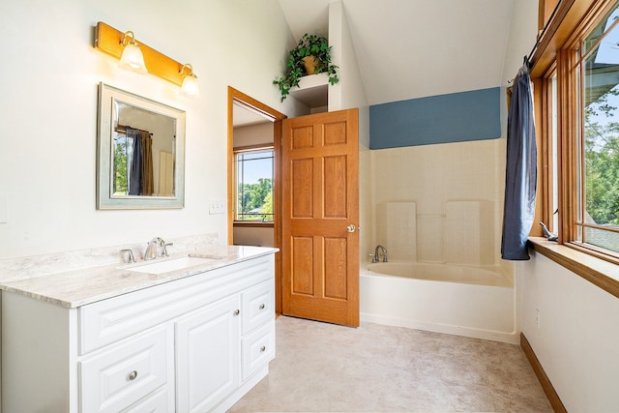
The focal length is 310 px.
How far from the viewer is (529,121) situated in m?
2.08

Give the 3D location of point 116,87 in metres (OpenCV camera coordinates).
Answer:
(-1.02, -0.63, 1.64)

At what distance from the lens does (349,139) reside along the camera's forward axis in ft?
9.38

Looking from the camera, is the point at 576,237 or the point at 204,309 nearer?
the point at 204,309

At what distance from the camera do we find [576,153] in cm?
178

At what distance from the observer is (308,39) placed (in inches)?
126

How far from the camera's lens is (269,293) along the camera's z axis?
2.05m

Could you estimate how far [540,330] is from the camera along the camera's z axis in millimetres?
2020

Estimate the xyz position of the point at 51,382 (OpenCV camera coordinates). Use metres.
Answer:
(-0.88, 0.60, 1.06)

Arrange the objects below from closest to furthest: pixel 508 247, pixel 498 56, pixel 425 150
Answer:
pixel 508 247 → pixel 498 56 → pixel 425 150

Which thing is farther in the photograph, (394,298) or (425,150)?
(425,150)

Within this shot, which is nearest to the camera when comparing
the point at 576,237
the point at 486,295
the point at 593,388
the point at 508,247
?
the point at 593,388

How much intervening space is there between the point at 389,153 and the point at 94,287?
338 cm

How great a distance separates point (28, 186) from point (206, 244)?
1.07 meters

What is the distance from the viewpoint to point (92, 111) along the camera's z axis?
5.09 ft

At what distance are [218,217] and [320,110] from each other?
2054 mm

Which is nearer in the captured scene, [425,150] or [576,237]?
[576,237]

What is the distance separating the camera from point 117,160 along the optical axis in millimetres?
1656

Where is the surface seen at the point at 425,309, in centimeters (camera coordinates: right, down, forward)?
(105, 94, 281)

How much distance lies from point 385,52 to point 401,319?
2734 mm

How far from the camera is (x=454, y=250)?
3523 mm

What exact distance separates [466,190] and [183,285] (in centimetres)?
318

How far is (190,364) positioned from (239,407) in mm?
493
